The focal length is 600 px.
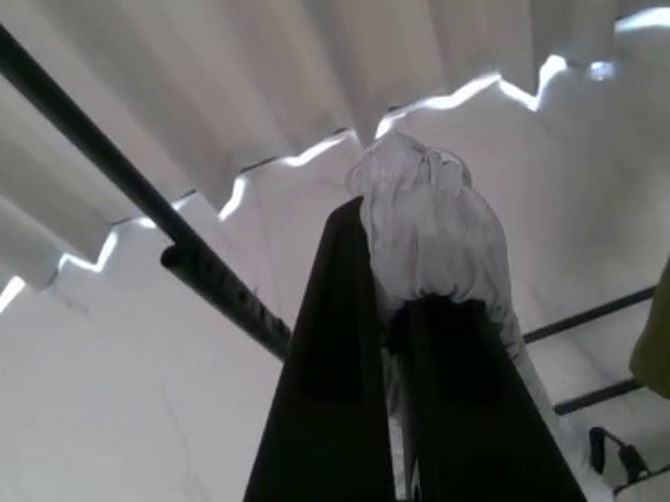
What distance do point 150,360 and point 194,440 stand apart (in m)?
0.241

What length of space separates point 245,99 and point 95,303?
674mm

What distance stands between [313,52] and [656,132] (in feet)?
2.494

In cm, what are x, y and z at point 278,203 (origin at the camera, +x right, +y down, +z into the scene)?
(-14.3, -12.1, 150.6)

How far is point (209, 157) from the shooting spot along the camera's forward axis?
1.448 m

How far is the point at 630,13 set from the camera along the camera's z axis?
1.392 meters

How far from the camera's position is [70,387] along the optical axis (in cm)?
144.8

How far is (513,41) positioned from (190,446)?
3.741 ft

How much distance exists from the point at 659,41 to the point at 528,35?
0.347 metres

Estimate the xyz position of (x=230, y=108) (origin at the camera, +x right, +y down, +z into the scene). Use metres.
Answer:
(-0.241, -0.331, 1.366)

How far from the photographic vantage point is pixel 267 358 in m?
1.316

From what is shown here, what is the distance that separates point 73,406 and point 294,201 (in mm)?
726

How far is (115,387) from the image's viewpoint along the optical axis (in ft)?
4.617

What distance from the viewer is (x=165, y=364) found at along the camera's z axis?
1.396 meters

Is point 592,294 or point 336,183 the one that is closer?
point 592,294

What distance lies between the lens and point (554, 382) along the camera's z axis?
3.625 ft

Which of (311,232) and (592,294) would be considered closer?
(592,294)

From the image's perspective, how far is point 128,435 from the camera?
1.336 metres

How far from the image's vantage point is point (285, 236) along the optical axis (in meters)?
1.457

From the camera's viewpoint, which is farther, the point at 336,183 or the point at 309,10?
the point at 336,183

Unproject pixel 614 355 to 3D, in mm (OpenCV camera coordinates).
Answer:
(510, 190, 1095)
